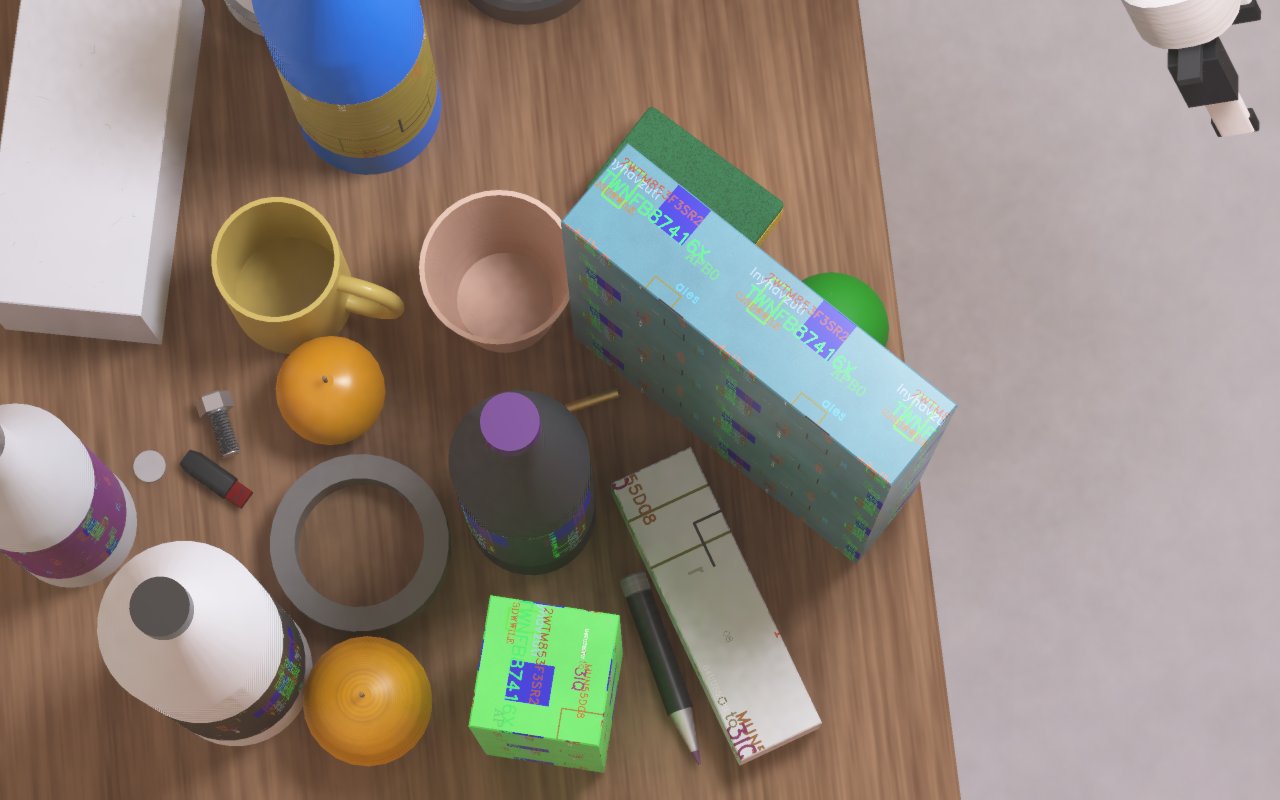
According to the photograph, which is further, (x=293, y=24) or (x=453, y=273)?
(x=453, y=273)

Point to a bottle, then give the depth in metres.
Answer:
[203,643], 1.655 metres

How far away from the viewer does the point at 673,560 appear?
1.899 meters

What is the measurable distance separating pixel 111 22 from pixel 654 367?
1.250ft

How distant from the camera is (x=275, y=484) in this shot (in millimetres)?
1947

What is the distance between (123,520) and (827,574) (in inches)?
16.24

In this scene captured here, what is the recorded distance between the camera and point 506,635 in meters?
1.738

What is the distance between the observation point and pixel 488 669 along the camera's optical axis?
173.5 cm

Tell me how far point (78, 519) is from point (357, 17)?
0.313 meters

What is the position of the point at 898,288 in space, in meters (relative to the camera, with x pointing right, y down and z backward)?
(0.212, -0.092, -2.692)

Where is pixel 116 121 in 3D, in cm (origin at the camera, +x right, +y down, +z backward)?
(-30.4, -16.2, -190.2)

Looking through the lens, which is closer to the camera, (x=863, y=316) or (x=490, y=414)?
(x=490, y=414)

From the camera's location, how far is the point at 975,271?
2695mm

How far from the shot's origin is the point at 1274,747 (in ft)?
8.602

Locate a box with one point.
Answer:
(747, 355)

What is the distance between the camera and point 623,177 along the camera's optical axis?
1.679 metres

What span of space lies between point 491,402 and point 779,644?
318 millimetres

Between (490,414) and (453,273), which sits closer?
(490,414)

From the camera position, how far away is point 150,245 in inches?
74.45
